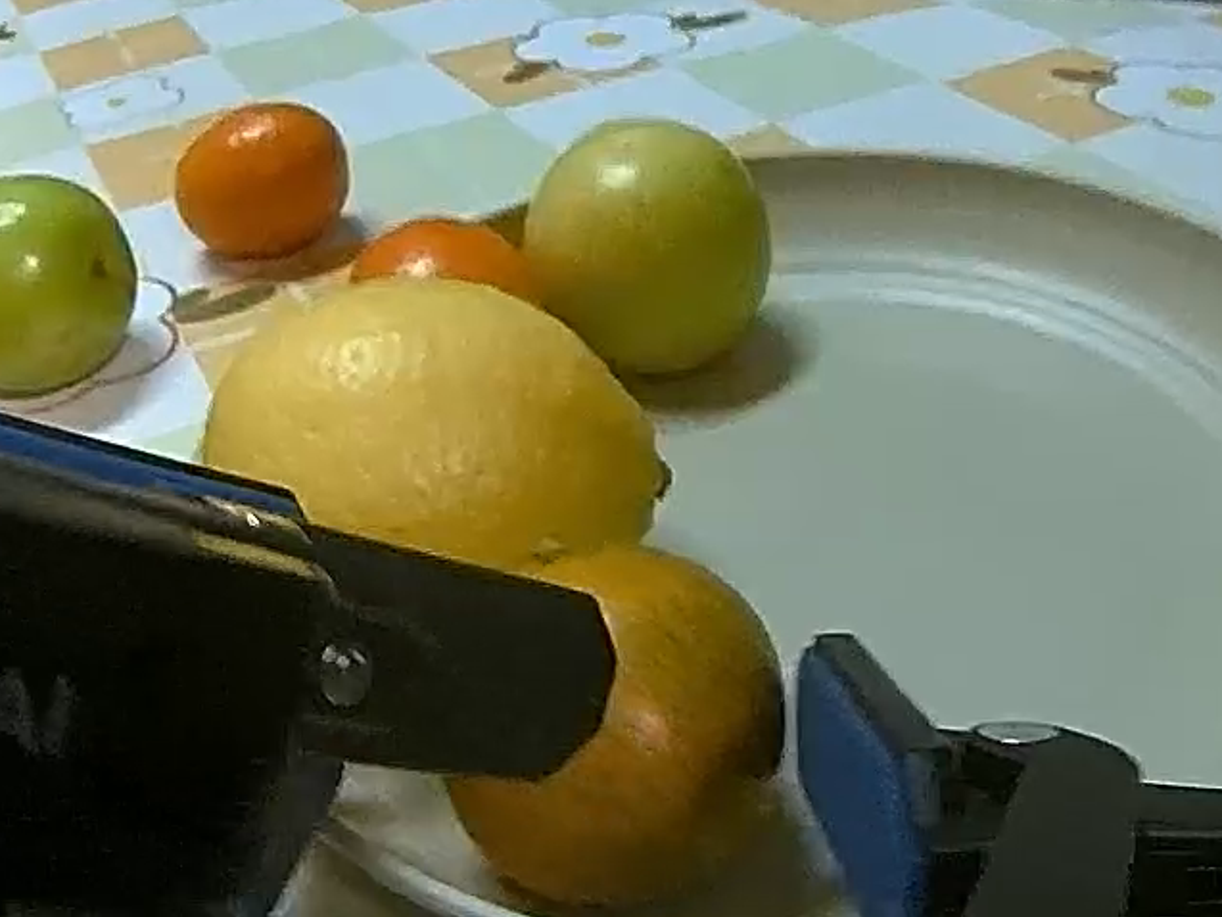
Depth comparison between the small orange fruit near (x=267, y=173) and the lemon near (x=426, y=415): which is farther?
The small orange fruit.
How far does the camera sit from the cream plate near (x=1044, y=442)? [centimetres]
24.1 centimeters.
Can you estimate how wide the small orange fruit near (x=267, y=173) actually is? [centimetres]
4.1 centimeters.
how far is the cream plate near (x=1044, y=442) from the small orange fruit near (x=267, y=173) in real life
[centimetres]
18.3 centimeters.
